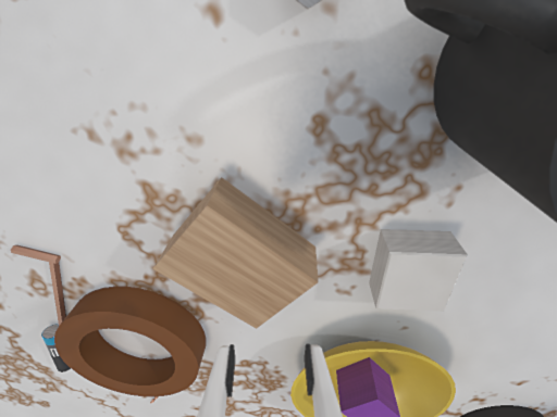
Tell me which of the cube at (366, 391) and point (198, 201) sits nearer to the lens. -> point (198, 201)
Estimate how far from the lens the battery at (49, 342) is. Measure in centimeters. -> ~25.2 centimeters
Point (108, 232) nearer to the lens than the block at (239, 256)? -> no
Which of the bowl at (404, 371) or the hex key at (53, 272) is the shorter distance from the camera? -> the hex key
